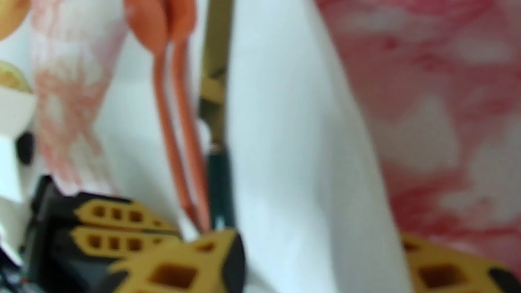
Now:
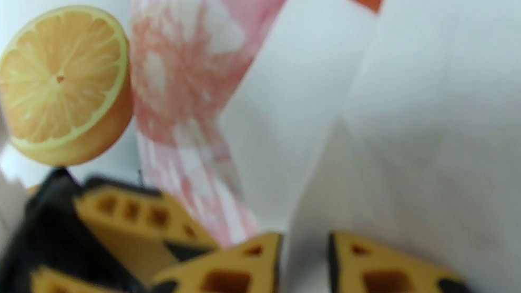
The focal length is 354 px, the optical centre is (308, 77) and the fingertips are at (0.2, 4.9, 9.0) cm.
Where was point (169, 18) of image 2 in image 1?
[62, 65]
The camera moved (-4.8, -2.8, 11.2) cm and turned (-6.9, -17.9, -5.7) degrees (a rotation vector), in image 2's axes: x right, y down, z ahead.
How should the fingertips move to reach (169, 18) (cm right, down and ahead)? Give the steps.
In image 1: (62, 65)
Lens distortion: too large to triangulate
Estimated depth ~ 26.6 cm
Right of the camera ~ -11.3 cm
Down from the camera ~ -4.8 cm
From the fingertips = (right, down, depth) - fingertips = (-11.3, -4.8, 26.6) - (0.2, 4.9, 9.0) = (-11.5, -9.7, 17.6) cm
Would closing now pinch that exact spot? no
